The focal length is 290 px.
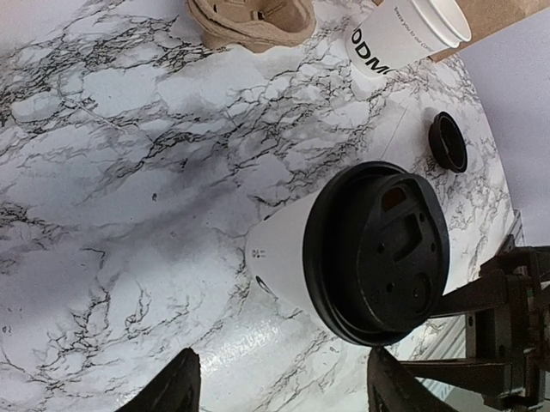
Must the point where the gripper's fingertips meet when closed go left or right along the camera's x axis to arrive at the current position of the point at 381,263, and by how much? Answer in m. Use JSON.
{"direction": "right", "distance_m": 0.039}

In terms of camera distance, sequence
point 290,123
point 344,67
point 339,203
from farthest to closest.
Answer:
point 344,67, point 290,123, point 339,203

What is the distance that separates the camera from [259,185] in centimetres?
22.3

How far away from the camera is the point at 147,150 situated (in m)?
0.18

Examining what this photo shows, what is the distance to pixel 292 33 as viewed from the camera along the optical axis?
0.19 metres

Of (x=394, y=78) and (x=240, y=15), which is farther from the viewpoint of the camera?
(x=394, y=78)

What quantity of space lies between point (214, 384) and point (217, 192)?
14.4 cm

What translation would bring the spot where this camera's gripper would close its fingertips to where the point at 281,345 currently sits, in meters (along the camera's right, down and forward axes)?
(0.000, 0.054, 0.122)

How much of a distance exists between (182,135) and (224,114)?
0.127ft

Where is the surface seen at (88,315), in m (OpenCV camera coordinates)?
(-0.125, 0.068, 0.152)

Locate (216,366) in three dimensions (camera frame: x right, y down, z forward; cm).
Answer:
(-4.6, 11.4, 18.8)

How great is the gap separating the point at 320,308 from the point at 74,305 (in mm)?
156

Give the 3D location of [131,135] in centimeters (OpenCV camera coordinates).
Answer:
(-10.4, -5.3, 18.0)

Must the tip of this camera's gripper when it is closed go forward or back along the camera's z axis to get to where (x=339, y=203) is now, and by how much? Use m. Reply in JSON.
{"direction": "forward", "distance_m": 0.023}

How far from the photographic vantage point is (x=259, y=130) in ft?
0.75

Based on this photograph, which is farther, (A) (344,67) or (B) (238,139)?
(A) (344,67)

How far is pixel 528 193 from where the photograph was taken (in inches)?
19.89

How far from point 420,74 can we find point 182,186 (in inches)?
15.23

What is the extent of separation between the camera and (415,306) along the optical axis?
0.12m

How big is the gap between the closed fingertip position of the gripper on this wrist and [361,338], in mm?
37

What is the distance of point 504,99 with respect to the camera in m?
0.48

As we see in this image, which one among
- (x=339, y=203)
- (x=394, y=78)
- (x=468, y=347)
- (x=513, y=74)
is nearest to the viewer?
(x=339, y=203)

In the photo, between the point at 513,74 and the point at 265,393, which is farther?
the point at 513,74

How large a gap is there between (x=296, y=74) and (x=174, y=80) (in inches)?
4.58

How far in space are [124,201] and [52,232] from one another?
54mm

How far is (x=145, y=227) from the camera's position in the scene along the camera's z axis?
0.588 ft

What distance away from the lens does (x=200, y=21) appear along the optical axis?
16.6 centimetres
